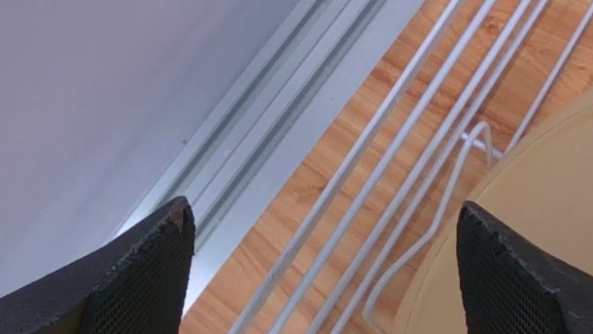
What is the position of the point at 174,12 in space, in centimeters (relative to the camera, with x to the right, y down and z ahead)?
(-5.6, -7.2, 29.1)

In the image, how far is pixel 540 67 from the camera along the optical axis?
31.1 centimetres

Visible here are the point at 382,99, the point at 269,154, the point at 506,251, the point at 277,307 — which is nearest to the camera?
the point at 506,251

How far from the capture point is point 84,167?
0.298 metres

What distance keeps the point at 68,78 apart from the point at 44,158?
3.8 cm

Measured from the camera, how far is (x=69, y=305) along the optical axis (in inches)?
3.43

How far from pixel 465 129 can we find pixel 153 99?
155mm

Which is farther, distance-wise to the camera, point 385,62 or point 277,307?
point 385,62

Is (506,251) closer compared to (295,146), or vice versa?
(506,251)

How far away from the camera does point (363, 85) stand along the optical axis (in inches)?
12.95

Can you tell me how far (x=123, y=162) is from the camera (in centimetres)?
32.0

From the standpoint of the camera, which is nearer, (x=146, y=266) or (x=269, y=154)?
(x=146, y=266)

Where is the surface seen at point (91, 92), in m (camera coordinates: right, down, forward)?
(-0.088, -0.032, 0.275)

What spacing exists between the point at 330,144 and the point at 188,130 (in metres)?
0.084

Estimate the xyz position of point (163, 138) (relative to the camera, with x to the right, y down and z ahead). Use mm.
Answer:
(-70, -15, 339)

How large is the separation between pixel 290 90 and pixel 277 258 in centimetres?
10.2

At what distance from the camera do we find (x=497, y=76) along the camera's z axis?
1.022 feet

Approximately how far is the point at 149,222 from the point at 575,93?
0.245m

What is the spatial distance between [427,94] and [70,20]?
0.146 m

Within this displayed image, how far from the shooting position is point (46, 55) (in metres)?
0.243

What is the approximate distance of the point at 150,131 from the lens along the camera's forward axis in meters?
0.326

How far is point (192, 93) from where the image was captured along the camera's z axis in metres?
0.339

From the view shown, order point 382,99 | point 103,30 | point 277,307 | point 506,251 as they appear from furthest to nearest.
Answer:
point 382,99
point 277,307
point 103,30
point 506,251
